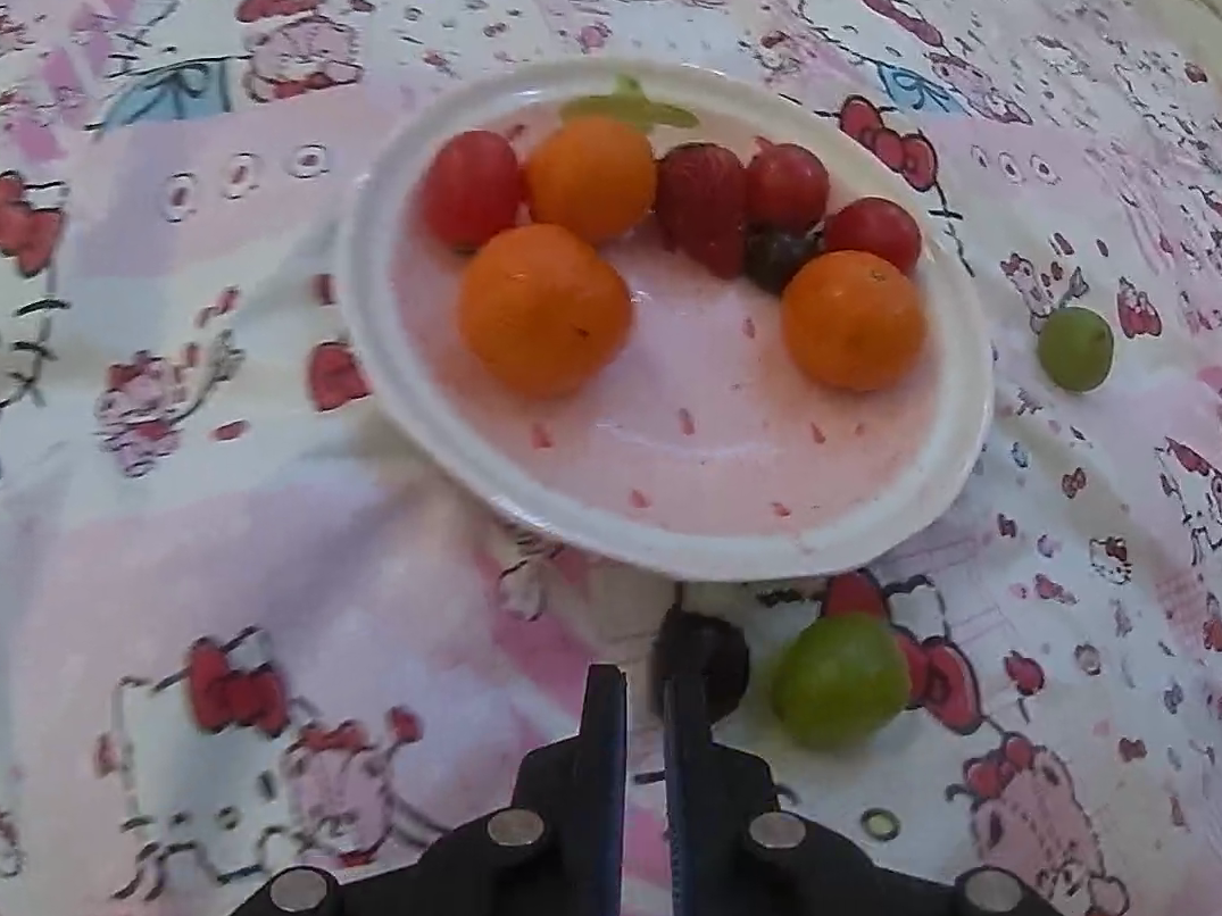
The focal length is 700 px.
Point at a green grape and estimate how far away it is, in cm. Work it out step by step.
Position in the image: (838, 682)
Edges: (780, 726), (896, 639)
Apparent size = √((896 - 780)² + (726 - 639)²) = 145 px
Actual size ≈ 3.3 cm
Distance from the camera = focal length · actual size / apparent size = 700 · 3.3 / 145 = 15.9 cm
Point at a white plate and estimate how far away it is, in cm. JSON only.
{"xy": [958, 421], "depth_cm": 19.1}
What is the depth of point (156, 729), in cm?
11.4
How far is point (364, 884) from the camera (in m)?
0.068
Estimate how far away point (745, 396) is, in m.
0.203
